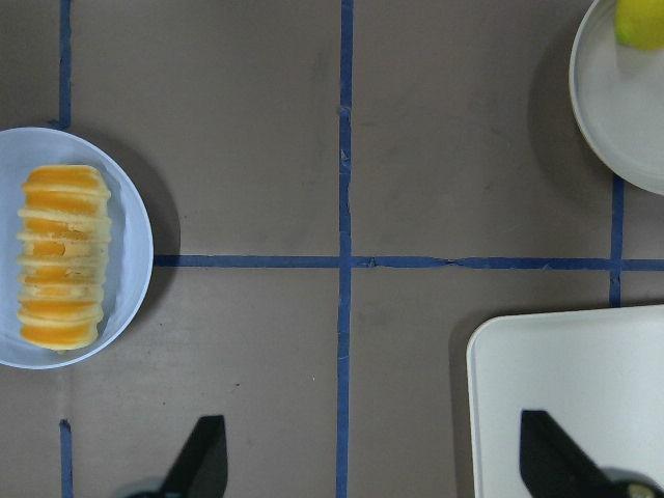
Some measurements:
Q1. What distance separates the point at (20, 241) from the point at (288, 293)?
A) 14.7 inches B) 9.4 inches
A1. B)

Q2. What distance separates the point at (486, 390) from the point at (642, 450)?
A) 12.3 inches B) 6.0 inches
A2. B)

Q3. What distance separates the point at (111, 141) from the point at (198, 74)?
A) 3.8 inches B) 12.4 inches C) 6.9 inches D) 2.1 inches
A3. A)

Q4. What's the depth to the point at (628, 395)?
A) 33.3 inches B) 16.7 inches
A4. B)

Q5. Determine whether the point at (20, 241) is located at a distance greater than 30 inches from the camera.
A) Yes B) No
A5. B)

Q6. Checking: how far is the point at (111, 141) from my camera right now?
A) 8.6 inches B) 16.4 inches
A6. B)

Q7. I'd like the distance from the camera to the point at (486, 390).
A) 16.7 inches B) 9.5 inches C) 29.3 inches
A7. A)

